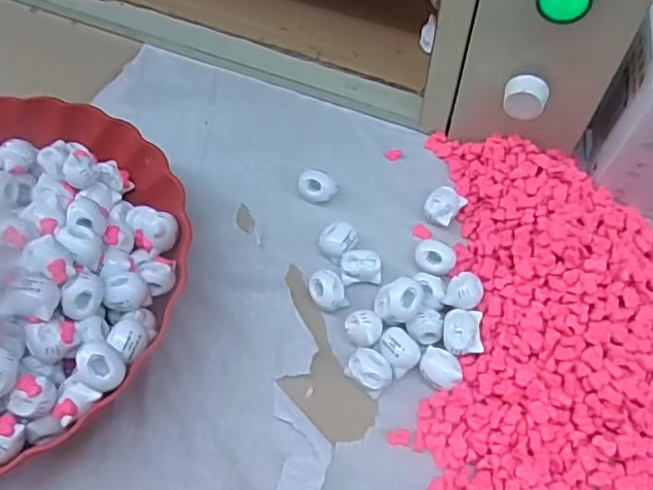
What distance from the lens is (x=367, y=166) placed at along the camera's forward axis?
16.71 inches

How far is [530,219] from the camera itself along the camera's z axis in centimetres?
36.5

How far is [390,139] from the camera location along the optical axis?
435 millimetres

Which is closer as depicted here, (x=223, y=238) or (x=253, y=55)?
(x=223, y=238)

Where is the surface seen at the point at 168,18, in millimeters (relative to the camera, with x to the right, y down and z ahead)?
(-132, -190, 491)

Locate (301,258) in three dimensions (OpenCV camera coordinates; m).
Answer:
(-0.016, 0.009, 0.384)

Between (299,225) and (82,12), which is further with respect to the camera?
(82,12)

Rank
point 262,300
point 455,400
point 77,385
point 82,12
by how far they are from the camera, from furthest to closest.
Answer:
point 82,12, point 262,300, point 455,400, point 77,385

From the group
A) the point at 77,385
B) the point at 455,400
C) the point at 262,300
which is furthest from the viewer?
the point at 262,300

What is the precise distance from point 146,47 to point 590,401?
0.42m

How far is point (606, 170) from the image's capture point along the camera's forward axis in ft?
1.24

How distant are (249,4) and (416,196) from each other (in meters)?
0.23

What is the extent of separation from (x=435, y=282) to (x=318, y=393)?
9.6 cm

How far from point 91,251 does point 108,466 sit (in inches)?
4.58

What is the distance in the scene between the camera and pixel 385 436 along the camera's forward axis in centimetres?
32.5

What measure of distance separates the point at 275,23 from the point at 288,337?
0.896 ft

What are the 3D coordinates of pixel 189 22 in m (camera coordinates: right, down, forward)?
(-0.113, -0.184, 0.484)

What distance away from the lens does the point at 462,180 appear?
41.1 cm

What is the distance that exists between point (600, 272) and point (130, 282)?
26.7cm

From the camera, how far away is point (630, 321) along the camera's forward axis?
1.099 ft

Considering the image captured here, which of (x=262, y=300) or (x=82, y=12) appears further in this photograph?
(x=82, y=12)

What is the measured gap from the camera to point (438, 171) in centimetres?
42.1

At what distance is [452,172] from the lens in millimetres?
417
